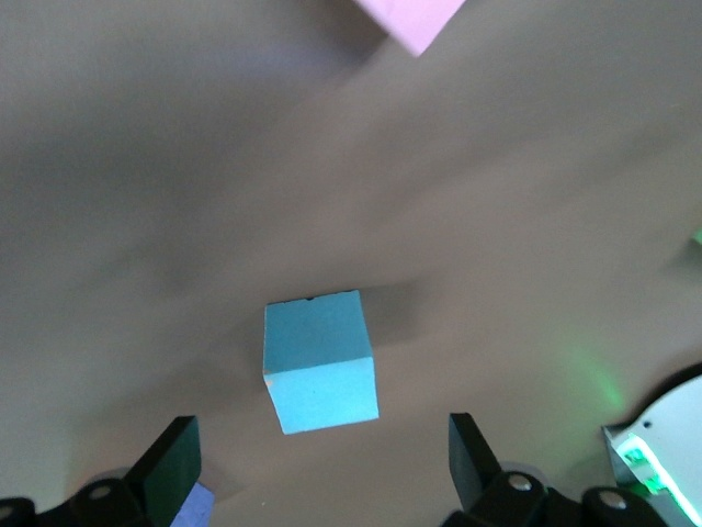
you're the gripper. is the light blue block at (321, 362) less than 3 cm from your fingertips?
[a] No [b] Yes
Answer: [a] No
